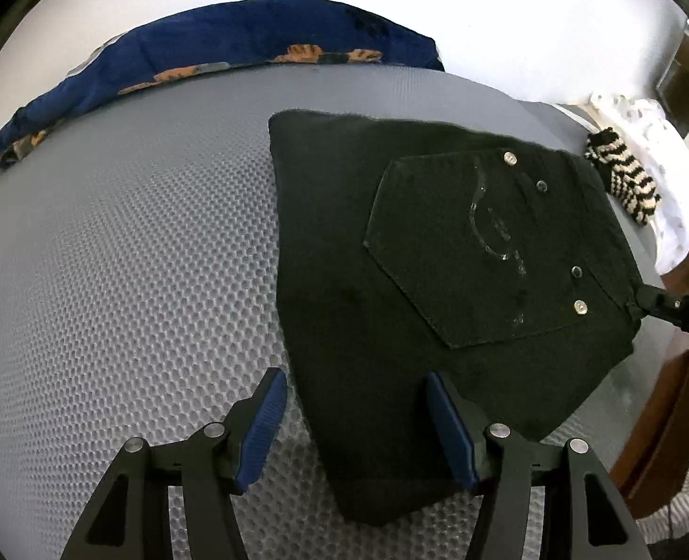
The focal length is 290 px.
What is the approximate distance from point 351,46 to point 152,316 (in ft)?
1.452

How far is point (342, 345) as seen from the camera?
0.123 metres

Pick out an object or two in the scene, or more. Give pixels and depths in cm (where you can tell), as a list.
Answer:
- striped cloth (622, 177)
- blue printed blanket (223, 50)
- grey mesh bed (133, 271)
- black pants (401, 243): 14.1 cm

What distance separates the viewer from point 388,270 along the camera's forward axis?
13.5cm

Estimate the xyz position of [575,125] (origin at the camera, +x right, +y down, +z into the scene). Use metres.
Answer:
(0.614, -0.432, 0.512)

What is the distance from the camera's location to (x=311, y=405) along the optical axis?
0.114 meters

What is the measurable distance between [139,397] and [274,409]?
83 millimetres

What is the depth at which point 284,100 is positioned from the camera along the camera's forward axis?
27.3cm

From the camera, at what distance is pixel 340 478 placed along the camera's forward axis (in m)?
0.102

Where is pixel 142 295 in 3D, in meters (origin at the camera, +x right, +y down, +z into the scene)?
(-0.118, 0.007, 0.139)

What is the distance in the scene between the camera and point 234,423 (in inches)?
2.91

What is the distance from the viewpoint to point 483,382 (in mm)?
111

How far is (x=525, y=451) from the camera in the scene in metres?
0.055

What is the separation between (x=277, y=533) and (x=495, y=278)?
0.526ft

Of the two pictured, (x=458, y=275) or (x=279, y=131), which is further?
(x=279, y=131)

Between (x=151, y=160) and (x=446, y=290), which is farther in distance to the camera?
(x=151, y=160)

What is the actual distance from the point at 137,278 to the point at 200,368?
0.241 feet

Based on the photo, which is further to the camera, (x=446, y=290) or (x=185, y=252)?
(x=185, y=252)
